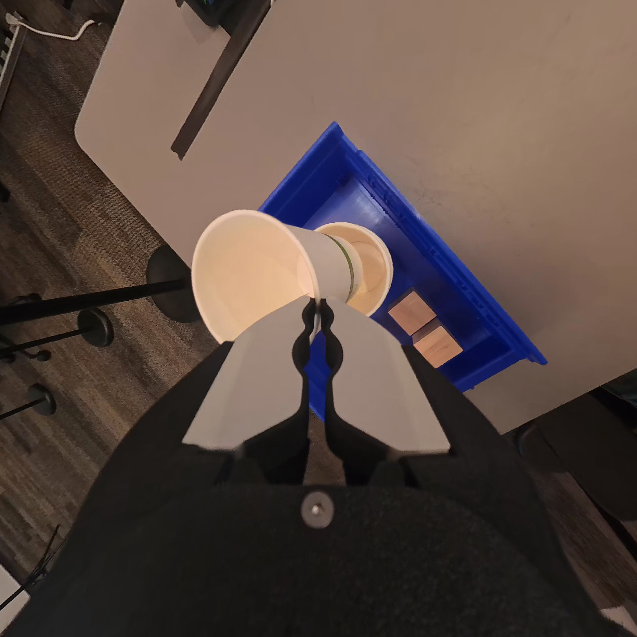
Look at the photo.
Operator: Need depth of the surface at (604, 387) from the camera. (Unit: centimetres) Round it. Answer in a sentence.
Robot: The camera sees the surface at (604, 387) at a depth of 51 cm.
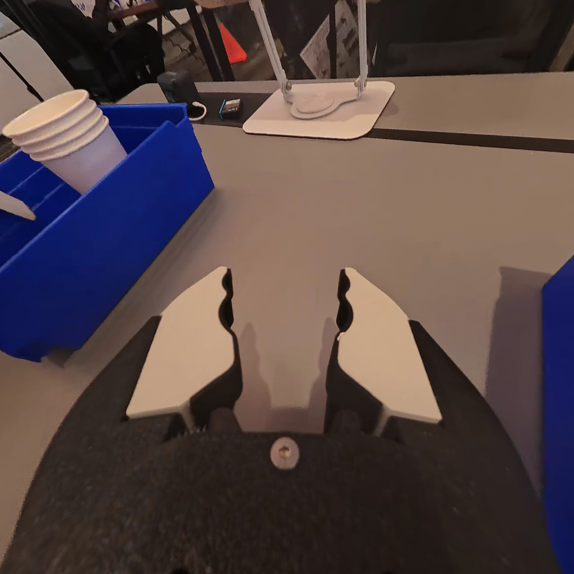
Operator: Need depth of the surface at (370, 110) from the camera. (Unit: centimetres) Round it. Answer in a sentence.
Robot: The camera sees the surface at (370, 110) at a depth of 37 cm.
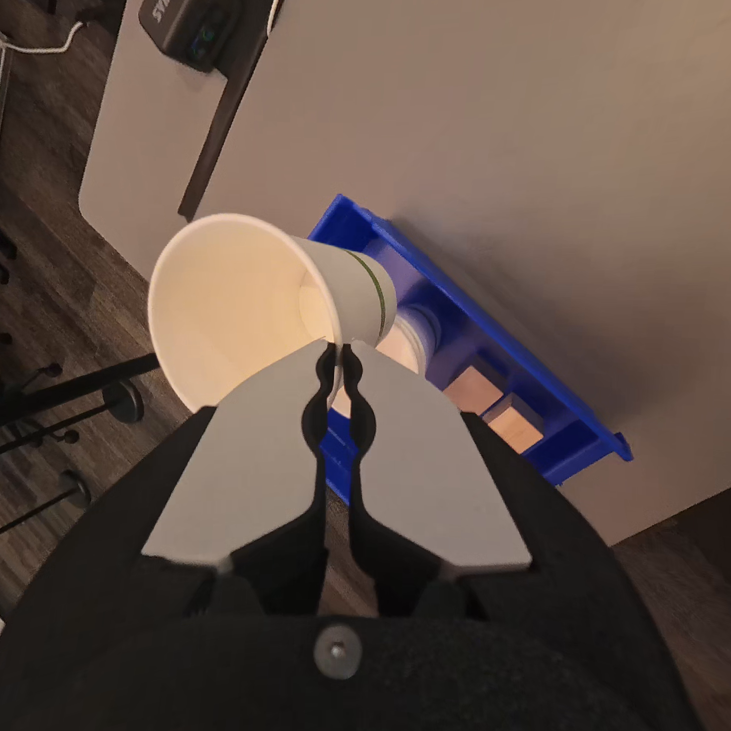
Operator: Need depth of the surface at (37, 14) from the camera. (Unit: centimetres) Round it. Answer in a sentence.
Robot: The camera sees the surface at (37, 14) at a depth of 137 cm.
